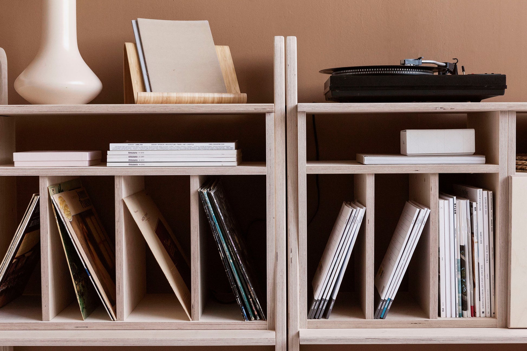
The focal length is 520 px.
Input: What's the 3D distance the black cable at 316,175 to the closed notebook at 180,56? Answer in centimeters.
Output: 44.5
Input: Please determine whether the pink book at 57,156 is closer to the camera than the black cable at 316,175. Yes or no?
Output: yes
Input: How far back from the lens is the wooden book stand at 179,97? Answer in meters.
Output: 1.086
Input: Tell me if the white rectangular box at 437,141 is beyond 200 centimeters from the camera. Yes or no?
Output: no
